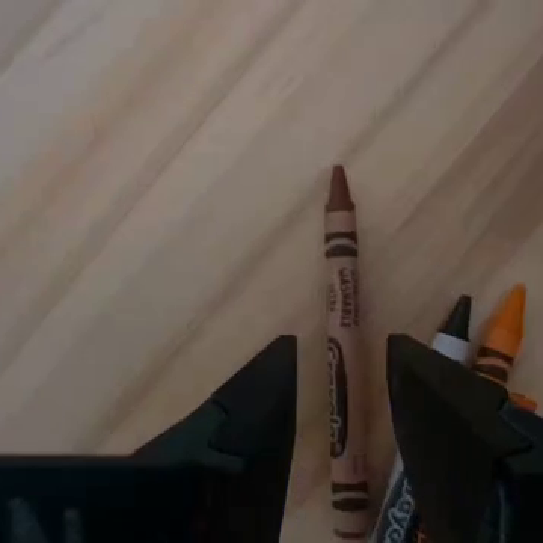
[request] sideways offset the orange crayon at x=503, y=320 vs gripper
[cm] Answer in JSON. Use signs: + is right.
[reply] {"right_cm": 3.9}
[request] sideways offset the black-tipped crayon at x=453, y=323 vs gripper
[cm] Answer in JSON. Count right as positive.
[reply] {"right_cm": 2.6}
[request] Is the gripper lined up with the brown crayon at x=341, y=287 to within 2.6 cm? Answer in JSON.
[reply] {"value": true}
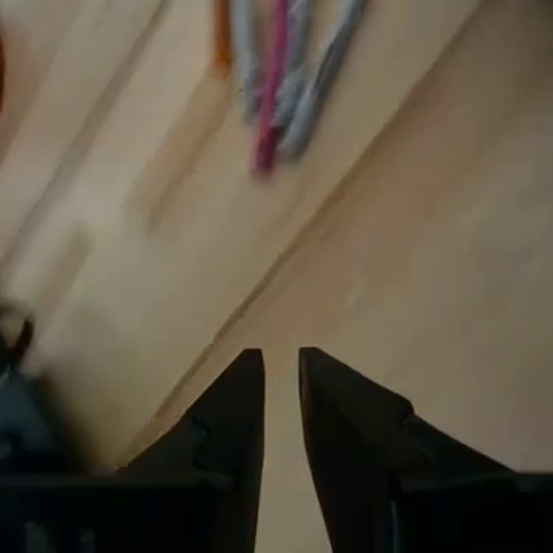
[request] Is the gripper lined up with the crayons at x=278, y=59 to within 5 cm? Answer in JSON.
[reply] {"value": false}
